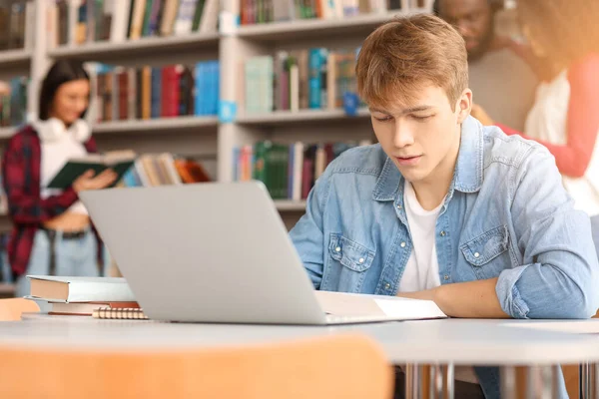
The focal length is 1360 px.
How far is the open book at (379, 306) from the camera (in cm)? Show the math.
Edge pixels: (321, 306), (444, 314)
True size ~ 20.7 cm
Size in pixels = sqrt((444 - 321)**2 + (314 - 306)**2) = 123 px
Depth = focal length * true size / size in pixels = 1360 * 20.7 / 123 = 228.9 cm
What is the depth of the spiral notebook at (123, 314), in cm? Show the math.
Edge pixels: (91, 315), (146, 316)
True size ~ 10.1 cm
Size in pixels = sqrt((146 - 91)**2 + (316 - 315)**2) = 55 px
Depth = focal length * true size / size in pixels = 1360 * 10.1 / 55 = 249.7 cm
